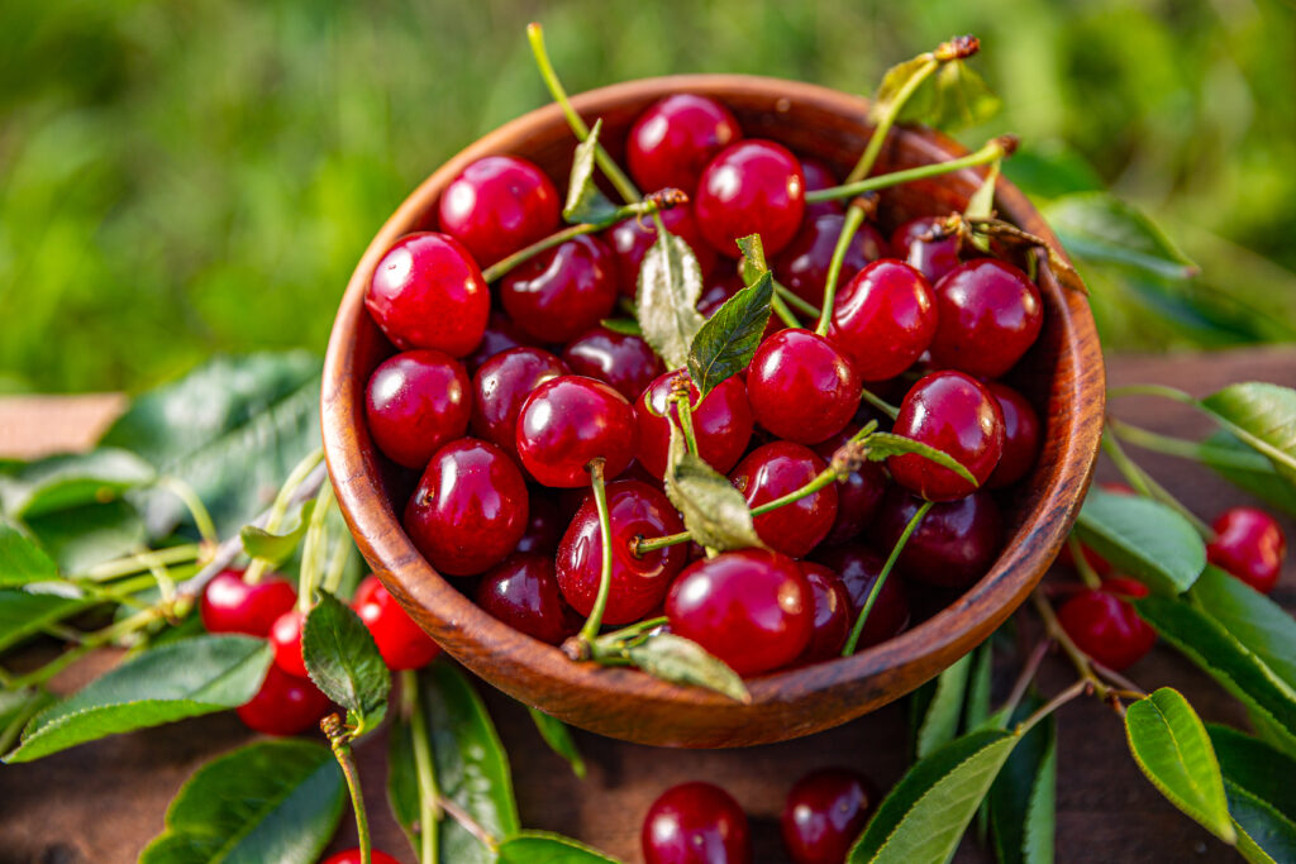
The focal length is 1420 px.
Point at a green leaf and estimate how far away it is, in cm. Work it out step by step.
Position in the image: (1180, 758)
Endpoints: (1143, 698), (1230, 844)
Span in pixels = √((1230 - 1143)² + (844 - 698)²) = 170 px
Actual span ≈ 2.9 cm
Distance from the camera = focal length × actual span / span in pixels = 1420 × 2.9 / 170 = 24.2 cm
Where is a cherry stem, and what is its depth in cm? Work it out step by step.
Position in the image: (882, 580)
Endpoints: (843, 655), (924, 501)
Span in pixels = √((924 - 843)² + (655 - 501)²) = 174 px
Actual span ≈ 2.9 cm
Distance from the camera = focal length × actual span / span in pixels = 1420 × 2.9 / 174 = 23.7 cm
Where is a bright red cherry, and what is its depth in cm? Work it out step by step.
Position in the image: (627, 564)
Endpoints: (587, 614), (654, 490)
Span in pixels = √((654 - 587)² + (614 - 490)²) = 141 px
Actual span ≈ 2.4 cm
Distance from the camera = focal length × actual span / span in pixels = 1420 × 2.4 / 141 = 24.2 cm
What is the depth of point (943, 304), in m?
0.263
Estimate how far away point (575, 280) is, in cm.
26.9
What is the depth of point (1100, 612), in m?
0.290
